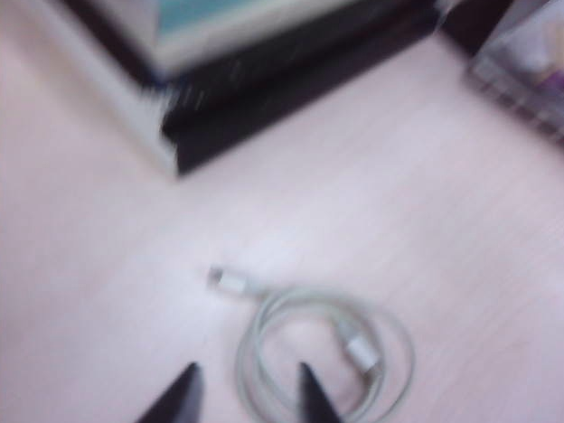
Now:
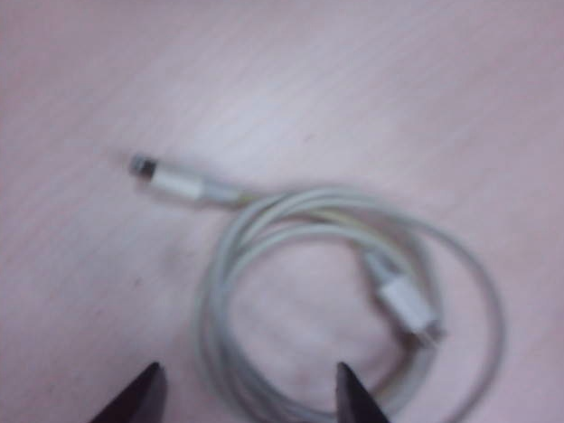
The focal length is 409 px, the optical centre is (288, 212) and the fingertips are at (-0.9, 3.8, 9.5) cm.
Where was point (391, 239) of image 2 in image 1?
[353, 315]
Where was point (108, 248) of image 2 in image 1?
[190, 322]
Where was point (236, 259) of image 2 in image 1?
[264, 323]
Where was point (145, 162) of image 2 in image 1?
[217, 270]
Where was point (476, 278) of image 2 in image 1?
[404, 340]
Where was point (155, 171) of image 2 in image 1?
[221, 276]
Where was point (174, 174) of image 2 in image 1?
[232, 276]
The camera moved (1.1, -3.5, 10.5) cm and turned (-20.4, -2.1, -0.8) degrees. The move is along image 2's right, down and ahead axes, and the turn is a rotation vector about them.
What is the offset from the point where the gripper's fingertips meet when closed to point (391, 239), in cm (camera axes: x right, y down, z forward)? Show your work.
In image 1: (353, 315)
Lens distortion: small
Corrected for the turn = (353, 315) rotated by (20.4, 2.1, 0.8) degrees = (366, 168)
Parallax in y = 168 - 239 = -71 px
Pixels from centre = 168 - 212 = -44 px
Depth = (focal length * move down - pixels from centre * move ahead) / parallax = (409 * (-3.5) - (-44) * 10.5) / (-71) = (-1431.5 - (-462)) / (-71) = -969.5 / (-71) = 13.7 cm
Right of the camera = (x - centre x) * depth / focal length = (391 - 288) * 13.7 / 409 = 3.5 cm
Down from the camera = (y - centre y) * depth / focal length = (239 - 212) * 13.7 / 409 = 0.9 cm
Offset = (right, down, depth) - fingertips = (3.5, 0.9, 13.7) - (-0.9, 3.8, 9.5) = (4.4, -2.9, 4.2) cm
Would closing now pinch that exact spot? no
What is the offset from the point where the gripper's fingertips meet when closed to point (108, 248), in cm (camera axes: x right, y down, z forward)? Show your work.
In image 1: (190, 322)
Lens distortion: small
Corrected for the turn = (190, 322) rotated by (20.4, 2.1, 0.8) degrees = (208, 172)
Parallax in x = 208 - 108 = 100 px
Pixels from centre = 208 - 288 = -80 px
Depth = (focal length * move right - pixels from centre * move ahead) / parallax = (409 * 1.1 - (-80) * 10.5) / 100 = (449.9 - (-840)) / 100 = 1289.9 / 100 = 12.9 cm
Right of the camera = (x - centre x) * depth / focal length = (108 - 288) * 12.9 / 409 = -5.7 cm
Down from the camera = (y - centre y) * depth / focal length = (248 - 212) * 12.9 / 409 = 1.1 cm
Offset = (right, down, depth) - fingertips = (-5.7, 1.1, 12.9) - (-0.9, 3.8, 9.5) = (-4.8, -2.7, 3.4) cm
Would closing now pinch that exact spot? no
